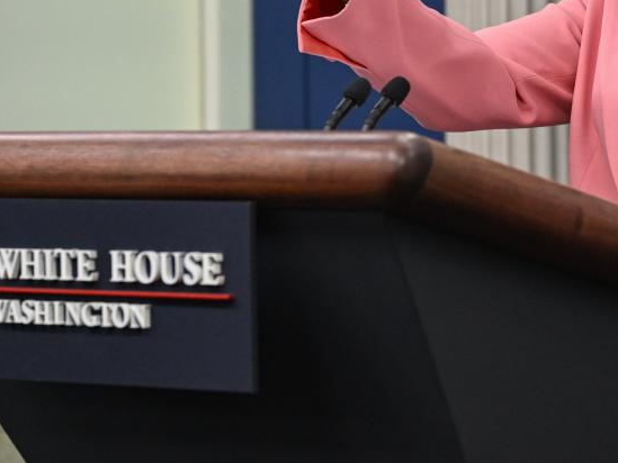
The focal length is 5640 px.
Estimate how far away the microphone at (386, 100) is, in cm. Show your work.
Edge pixels: (405, 78), (365, 131)
Physical span across the view: about 5.8 cm
Span in pixels = sqrt((405 - 365)^2 + (131 - 78)^2) = 66 px
Distance from the camera = focal length * physical span / span in pixels = 5640 * 5.8 / 66 = 495.6 cm
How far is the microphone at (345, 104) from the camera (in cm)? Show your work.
Edge pixels: (368, 81), (323, 127)
Physical span across the view: about 5.6 cm
Span in pixels = sqrt((368 - 323)^2 + (127 - 81)^2) = 64 px
Distance from the camera = focal length * physical span / span in pixels = 5640 * 5.6 / 64 = 493.5 cm
